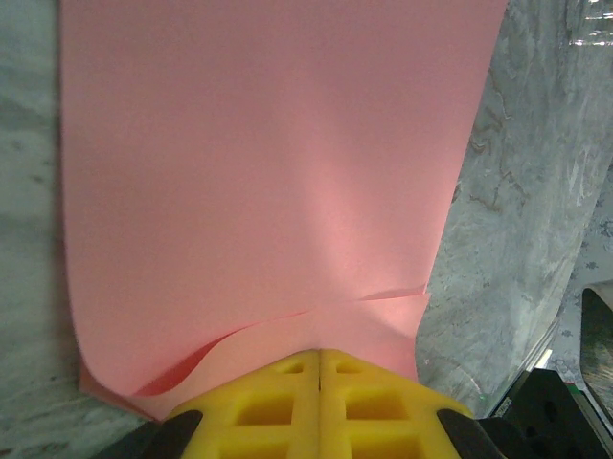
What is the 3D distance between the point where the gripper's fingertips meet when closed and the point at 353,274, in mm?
26

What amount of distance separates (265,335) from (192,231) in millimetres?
30

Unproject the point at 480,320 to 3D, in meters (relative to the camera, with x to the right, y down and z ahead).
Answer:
(0.094, 0.050, 0.207)

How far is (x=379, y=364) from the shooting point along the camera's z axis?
0.380 ft

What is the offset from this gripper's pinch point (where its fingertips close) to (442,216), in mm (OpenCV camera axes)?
(42, -39, 30)

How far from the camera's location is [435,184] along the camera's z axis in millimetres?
112

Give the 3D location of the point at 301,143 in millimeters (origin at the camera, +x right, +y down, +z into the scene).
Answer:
(-2, -16, 69)

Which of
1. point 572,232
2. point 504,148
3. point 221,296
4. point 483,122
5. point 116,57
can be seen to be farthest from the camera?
point 572,232

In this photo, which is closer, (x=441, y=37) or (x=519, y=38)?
(x=441, y=37)

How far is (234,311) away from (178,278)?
0.014 metres

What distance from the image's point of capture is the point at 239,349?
7.2 centimetres

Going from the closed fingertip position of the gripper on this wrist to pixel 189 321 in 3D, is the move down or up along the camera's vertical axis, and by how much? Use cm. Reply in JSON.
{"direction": "up", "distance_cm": 2.0}

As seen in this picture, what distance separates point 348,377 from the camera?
7.4cm

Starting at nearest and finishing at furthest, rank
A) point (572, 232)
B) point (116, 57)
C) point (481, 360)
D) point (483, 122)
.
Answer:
point (116, 57)
point (483, 122)
point (481, 360)
point (572, 232)

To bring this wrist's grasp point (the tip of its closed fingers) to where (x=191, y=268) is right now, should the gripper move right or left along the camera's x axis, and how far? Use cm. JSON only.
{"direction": "left", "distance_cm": 2.0}

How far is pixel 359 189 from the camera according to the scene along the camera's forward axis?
86 mm

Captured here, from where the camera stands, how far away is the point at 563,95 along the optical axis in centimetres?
19.8

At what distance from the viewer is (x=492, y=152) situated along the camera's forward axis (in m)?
0.144

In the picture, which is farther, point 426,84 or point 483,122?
point 483,122

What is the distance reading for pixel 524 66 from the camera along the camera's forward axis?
0.142 meters

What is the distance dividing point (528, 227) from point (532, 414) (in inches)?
4.84

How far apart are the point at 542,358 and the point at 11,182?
0.650m

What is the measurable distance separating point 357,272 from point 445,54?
60mm

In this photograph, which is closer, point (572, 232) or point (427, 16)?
point (427, 16)

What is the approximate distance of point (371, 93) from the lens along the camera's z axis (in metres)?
0.079

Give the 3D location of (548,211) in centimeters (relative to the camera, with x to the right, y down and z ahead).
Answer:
(16.6, -1.3, 26.0)

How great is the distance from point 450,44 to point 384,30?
0.030 m
